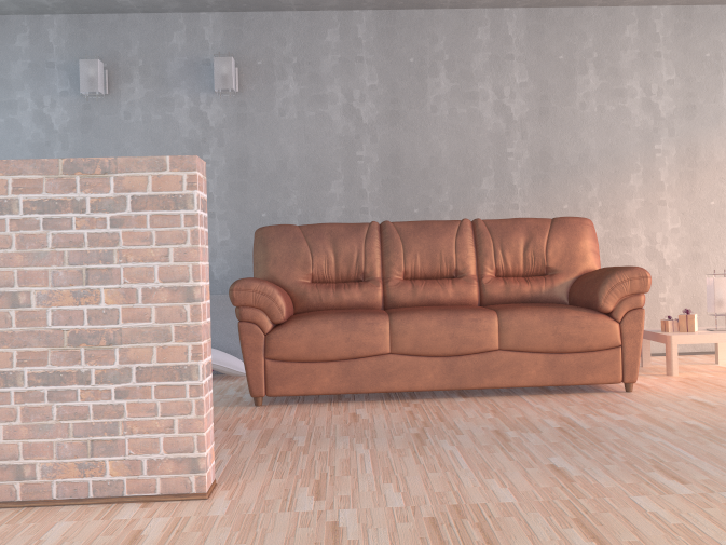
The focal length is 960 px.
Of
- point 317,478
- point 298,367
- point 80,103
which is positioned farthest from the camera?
point 80,103

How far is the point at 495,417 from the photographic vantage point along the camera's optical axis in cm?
431

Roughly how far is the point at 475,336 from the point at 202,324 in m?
2.19

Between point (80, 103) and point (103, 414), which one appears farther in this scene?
point (80, 103)

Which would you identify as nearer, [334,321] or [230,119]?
[334,321]

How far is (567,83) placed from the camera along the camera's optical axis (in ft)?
21.8

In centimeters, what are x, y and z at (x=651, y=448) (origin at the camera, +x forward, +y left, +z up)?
(348, -106, -64)

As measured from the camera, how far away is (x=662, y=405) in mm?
4478

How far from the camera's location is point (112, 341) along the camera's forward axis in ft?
9.70

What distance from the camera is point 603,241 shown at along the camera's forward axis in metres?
6.66

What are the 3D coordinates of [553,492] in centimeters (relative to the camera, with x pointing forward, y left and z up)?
(288, -58, -66)

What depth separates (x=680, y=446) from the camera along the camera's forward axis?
3504 mm

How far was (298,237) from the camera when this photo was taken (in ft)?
18.5

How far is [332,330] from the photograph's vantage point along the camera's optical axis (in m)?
4.86

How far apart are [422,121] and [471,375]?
2.34m

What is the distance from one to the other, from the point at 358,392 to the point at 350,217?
1.99 metres

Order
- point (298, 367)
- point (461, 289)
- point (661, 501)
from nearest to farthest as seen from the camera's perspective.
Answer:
1. point (661, 501)
2. point (298, 367)
3. point (461, 289)

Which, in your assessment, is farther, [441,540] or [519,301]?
[519,301]

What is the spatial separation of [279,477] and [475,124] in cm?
396

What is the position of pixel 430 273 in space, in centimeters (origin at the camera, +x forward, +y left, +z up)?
(560, -40, -1)

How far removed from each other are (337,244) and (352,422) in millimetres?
1560

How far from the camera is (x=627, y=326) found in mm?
4914

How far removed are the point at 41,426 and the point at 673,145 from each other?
507 centimetres
